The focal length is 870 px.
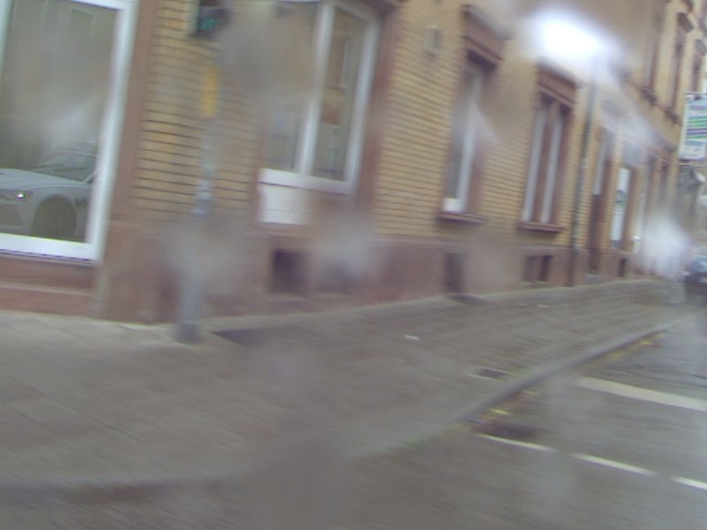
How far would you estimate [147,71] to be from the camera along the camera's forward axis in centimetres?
723

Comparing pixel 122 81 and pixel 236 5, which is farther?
pixel 122 81

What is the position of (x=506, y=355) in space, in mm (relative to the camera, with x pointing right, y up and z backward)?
(1614, -903, -9057)

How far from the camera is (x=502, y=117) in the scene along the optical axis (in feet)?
44.1

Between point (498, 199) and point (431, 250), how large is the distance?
260 cm

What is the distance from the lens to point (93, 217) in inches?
296

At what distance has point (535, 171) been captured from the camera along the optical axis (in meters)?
15.8

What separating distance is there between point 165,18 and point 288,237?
2.51 meters

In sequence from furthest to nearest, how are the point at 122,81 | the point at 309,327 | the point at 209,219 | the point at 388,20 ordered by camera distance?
the point at 388,20
the point at 309,327
the point at 122,81
the point at 209,219

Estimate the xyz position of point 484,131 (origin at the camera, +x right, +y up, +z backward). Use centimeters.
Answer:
(200, 196, -1303)

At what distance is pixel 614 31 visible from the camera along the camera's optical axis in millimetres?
18280

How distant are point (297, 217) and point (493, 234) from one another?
17.4ft

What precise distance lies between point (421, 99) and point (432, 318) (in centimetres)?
272

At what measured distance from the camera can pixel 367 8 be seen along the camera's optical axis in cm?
990

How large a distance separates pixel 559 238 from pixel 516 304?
4.36 m

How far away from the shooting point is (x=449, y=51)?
451 inches

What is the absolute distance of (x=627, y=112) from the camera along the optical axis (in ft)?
66.2

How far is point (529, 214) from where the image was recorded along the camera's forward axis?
15.8m

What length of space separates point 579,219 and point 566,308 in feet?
13.9

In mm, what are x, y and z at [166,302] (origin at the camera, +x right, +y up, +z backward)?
(-1539, -289, -7404)

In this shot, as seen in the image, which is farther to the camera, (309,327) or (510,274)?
(510,274)

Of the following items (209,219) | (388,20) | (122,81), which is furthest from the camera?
(388,20)

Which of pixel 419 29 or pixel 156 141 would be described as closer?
pixel 156 141
